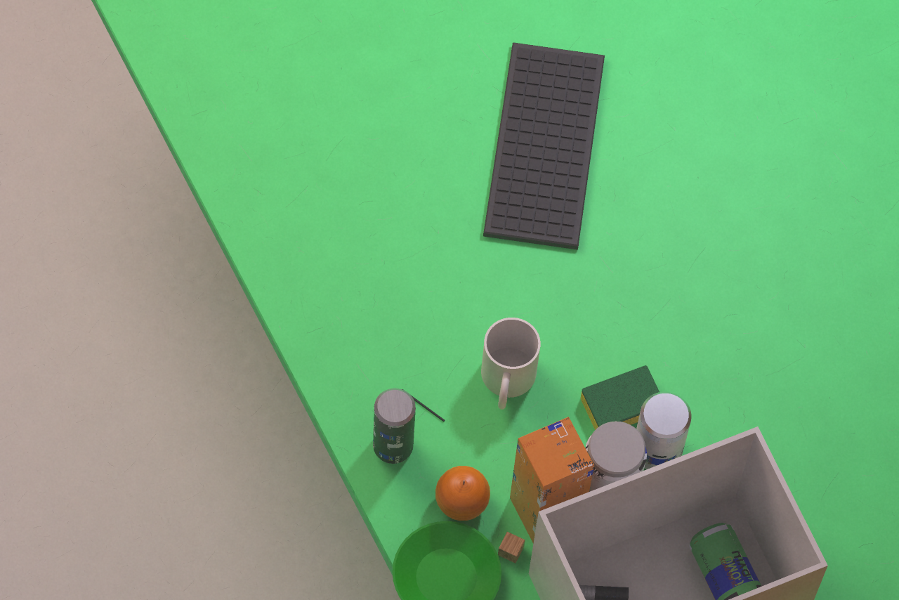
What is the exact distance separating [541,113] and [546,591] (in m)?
0.713

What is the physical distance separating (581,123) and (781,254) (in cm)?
33.0

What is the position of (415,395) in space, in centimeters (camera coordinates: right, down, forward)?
(-4.5, 12.6, 421.0)

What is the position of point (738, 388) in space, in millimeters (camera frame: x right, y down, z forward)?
(385, 118, 4230)

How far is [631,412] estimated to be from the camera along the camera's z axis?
13.704ft

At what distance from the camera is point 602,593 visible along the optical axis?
407.8 centimetres

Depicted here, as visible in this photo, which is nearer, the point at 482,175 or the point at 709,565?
the point at 709,565

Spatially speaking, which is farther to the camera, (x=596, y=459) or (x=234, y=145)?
(x=234, y=145)

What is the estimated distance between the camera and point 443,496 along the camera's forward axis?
409.2 centimetres

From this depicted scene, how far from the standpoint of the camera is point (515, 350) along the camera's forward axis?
423.8 cm

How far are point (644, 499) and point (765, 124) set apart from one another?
65.7 centimetres

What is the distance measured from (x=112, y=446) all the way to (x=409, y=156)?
2.622 ft

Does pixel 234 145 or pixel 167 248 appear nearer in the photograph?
pixel 234 145

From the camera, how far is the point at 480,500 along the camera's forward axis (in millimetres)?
4091

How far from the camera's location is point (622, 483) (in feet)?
12.892

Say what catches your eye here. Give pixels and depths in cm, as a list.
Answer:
- battery (605, 592): 407.9 cm
- sponge (619, 397): 418.6 cm

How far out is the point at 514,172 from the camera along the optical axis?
4.338 metres

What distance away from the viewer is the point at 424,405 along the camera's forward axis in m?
4.201
